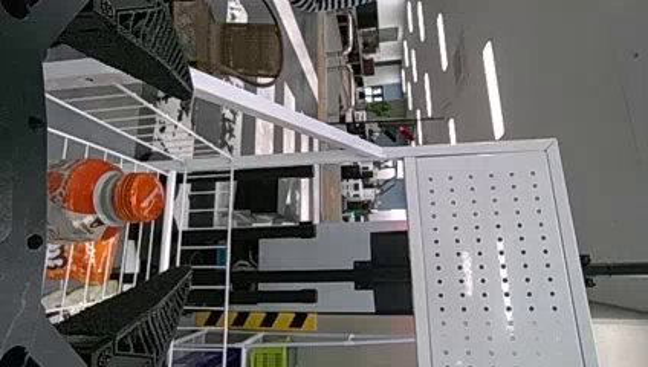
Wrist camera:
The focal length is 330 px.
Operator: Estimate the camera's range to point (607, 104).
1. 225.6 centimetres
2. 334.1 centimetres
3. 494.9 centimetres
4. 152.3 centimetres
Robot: 1
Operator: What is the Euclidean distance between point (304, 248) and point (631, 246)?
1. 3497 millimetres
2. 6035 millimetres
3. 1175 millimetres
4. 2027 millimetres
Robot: 4
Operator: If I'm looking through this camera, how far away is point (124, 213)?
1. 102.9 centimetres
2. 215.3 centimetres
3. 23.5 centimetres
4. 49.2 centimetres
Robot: 3
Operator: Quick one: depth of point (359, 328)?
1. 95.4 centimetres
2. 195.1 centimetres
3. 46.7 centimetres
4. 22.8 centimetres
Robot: 2
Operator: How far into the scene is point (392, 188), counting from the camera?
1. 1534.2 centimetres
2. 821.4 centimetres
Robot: 2
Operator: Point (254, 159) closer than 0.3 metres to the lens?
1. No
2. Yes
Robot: 1
